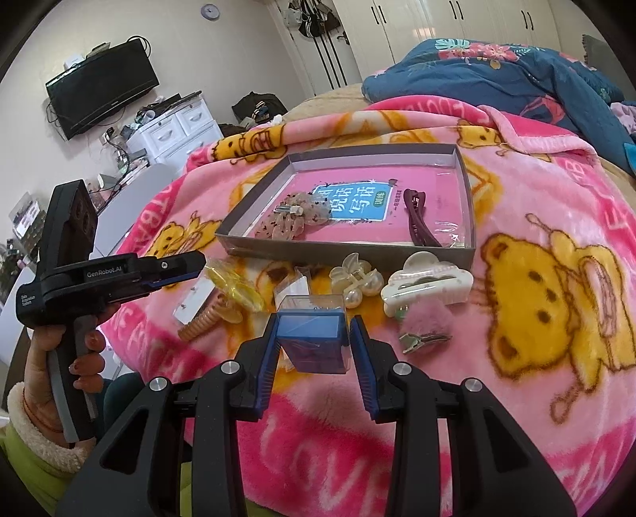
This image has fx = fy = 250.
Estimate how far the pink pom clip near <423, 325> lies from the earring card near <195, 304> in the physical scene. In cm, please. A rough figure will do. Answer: ~24 centimetres
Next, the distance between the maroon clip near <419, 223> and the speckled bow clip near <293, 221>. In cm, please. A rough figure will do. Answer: ~15 centimetres
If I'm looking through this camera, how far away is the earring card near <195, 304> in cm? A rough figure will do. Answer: ~26 centimetres
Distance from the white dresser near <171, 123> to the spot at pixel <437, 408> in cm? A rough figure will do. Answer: ~167 centimetres
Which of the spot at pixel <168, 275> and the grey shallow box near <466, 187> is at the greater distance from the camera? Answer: The grey shallow box near <466, 187>
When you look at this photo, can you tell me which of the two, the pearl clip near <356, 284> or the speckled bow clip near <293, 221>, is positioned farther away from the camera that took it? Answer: The speckled bow clip
